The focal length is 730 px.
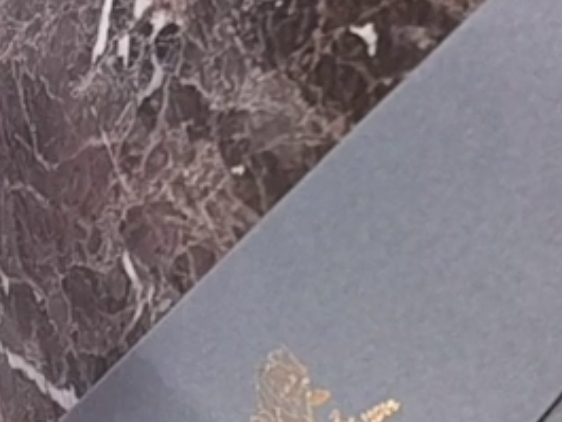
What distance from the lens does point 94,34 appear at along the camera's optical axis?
17.0 centimetres

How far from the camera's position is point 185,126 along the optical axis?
137mm

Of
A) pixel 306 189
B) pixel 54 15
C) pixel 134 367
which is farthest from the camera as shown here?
pixel 54 15

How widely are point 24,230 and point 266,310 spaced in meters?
0.122

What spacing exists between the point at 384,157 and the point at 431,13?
0.020 metres

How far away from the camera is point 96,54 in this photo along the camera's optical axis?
0.556 feet

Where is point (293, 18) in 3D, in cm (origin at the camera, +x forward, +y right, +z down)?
(11.2, 0.2, -3.0)

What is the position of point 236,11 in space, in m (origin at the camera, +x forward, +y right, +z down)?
(0.124, -0.008, -0.035)

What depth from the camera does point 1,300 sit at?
235mm

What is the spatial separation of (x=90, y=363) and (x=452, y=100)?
124 mm

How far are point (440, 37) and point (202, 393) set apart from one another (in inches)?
3.12

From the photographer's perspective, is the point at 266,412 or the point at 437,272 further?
the point at 266,412

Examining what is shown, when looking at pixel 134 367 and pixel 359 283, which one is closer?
pixel 359 283

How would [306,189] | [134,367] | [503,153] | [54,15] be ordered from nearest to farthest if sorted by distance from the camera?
[503,153]
[306,189]
[134,367]
[54,15]

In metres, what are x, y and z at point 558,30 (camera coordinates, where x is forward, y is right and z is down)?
(0.075, 0.031, -0.020)

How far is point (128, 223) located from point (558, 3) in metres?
0.107

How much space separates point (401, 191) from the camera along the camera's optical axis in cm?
9.4

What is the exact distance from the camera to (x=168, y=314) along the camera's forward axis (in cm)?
14.2

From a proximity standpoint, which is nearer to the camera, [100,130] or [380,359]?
[380,359]

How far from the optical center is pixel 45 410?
0.672 ft

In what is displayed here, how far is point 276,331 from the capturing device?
11.5 centimetres

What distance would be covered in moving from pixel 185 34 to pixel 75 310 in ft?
0.270

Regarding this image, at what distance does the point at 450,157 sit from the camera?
0.087m
